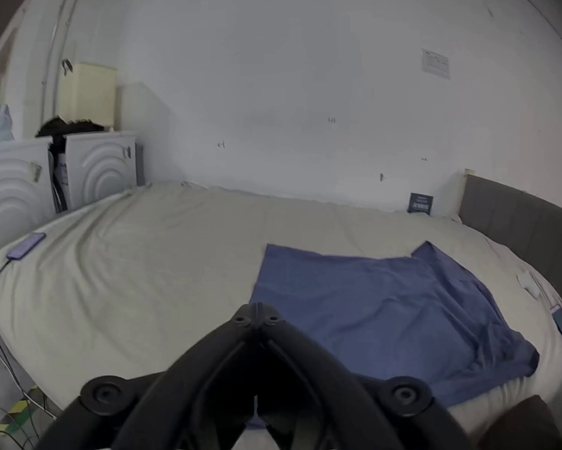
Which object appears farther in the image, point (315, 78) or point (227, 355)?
point (315, 78)

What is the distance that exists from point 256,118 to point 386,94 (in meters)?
0.786

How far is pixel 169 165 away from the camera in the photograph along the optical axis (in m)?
1.301

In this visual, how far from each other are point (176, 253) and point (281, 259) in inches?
10.49

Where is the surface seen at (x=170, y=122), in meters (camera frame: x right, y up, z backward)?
(-0.718, 0.678, -1.194)

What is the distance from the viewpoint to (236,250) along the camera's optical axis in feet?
1.835

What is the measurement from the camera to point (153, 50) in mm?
997

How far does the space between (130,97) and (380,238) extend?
70.98 inches

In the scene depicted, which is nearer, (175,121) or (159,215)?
(159,215)

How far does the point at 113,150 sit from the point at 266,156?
3.039ft

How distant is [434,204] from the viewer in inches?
47.17

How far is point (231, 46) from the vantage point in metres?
0.979

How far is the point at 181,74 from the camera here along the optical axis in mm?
1066

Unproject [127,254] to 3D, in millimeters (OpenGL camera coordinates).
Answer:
(-381, -81, -446)

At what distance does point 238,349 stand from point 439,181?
1.528 meters

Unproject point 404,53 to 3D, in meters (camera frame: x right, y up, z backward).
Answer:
(0.791, 0.996, -0.893)

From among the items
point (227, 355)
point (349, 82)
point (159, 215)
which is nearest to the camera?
point (227, 355)

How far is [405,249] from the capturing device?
2.193ft

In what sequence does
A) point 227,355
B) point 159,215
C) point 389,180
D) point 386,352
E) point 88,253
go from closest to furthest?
point 227,355 < point 386,352 < point 88,253 < point 159,215 < point 389,180

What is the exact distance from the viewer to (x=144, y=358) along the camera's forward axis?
0.764 ft

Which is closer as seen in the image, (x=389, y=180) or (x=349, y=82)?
(x=349, y=82)

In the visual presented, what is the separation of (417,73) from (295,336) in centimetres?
151.9

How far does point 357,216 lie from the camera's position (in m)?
0.974
